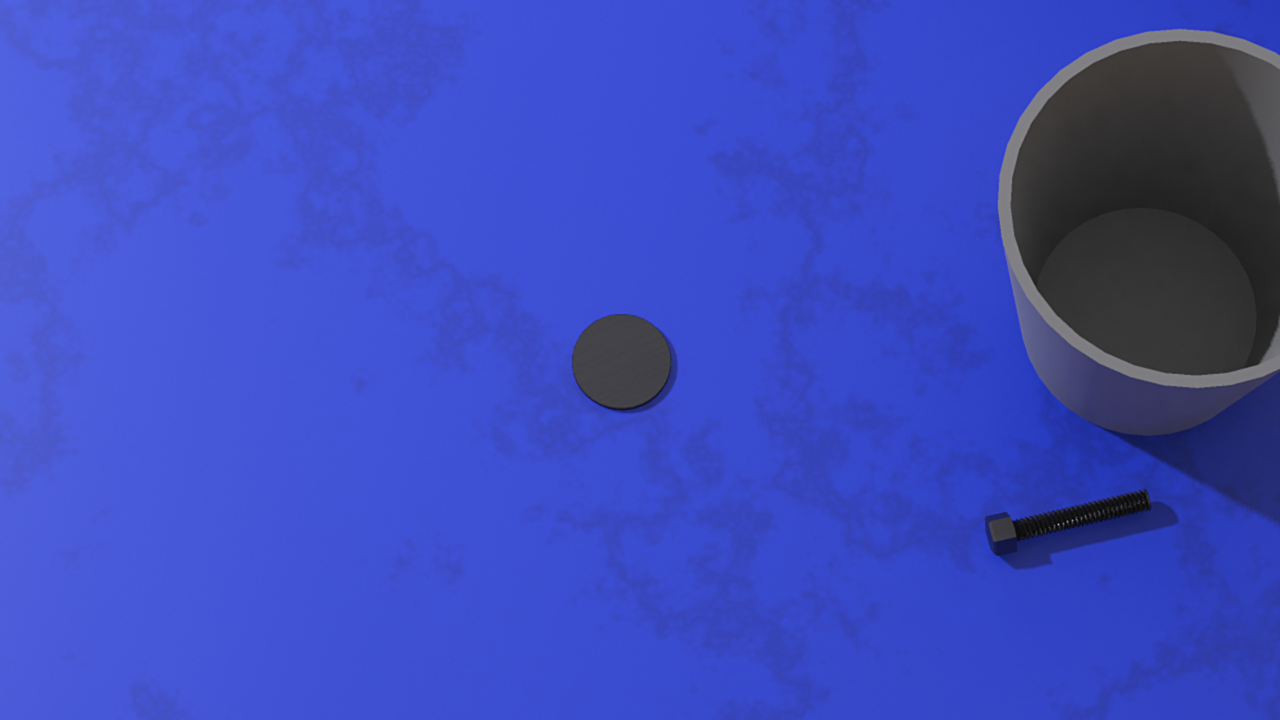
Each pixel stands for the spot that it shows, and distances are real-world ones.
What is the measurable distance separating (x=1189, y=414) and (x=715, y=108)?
154mm

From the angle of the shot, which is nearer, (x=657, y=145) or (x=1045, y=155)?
(x=1045, y=155)

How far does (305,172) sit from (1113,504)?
0.744 ft

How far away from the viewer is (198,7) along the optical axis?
1.06 m

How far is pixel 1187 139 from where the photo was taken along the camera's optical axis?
1.01 m

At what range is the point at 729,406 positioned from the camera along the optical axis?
3.382 ft

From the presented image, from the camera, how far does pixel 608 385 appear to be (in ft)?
3.38

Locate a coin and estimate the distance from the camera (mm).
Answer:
(621, 362), 1032 mm

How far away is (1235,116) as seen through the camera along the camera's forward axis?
0.99 meters

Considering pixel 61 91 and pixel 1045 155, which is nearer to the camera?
pixel 1045 155

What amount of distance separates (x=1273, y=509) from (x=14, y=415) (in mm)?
323

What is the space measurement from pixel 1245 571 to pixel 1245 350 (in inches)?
2.27

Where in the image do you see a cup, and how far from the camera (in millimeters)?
[1149, 228], 1042 millimeters

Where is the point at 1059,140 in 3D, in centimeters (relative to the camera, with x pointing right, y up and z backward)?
(10.3, 5.4, -99.0)

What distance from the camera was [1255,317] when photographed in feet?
3.40

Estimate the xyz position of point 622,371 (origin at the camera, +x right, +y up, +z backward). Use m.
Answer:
(-0.004, -0.003, -1.031)

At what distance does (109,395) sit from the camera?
3.382 feet

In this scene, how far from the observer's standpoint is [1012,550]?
1.01 metres
